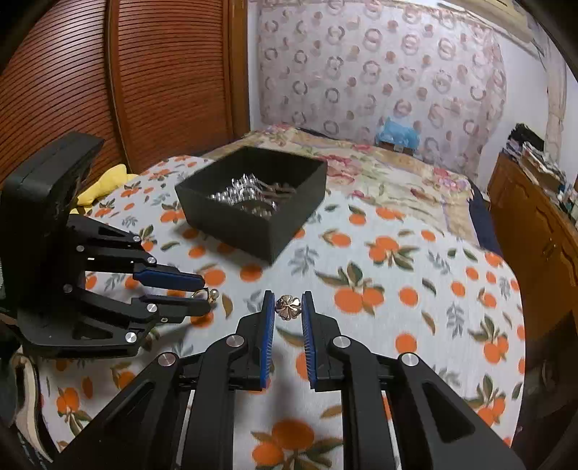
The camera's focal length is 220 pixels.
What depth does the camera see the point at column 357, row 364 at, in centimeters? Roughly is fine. ~7cm
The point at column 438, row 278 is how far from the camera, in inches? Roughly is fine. ~8in
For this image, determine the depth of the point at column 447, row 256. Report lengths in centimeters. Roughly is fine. ~21cm
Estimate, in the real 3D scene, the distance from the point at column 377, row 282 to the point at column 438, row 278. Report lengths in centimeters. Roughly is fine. ~7cm
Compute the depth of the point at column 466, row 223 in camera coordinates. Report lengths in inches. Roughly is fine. ~28in
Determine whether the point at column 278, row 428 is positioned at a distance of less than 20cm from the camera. Yes
